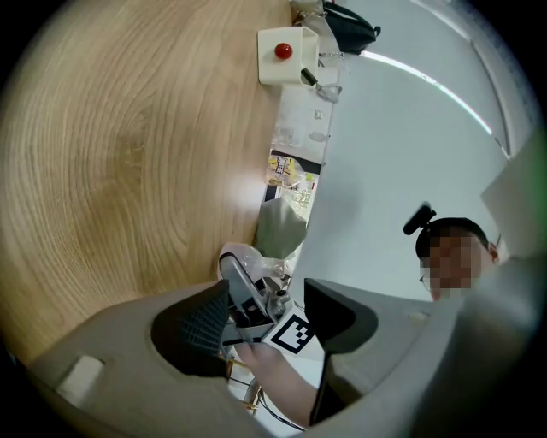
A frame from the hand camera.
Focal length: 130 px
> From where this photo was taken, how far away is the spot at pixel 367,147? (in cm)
46.5 cm
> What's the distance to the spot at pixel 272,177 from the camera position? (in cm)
44.0 cm
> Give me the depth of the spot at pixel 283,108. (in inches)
14.8 in
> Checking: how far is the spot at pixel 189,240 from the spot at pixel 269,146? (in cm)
33.1 cm
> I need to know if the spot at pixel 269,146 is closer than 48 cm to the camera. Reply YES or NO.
YES
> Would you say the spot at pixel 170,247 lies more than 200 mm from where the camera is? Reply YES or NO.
NO
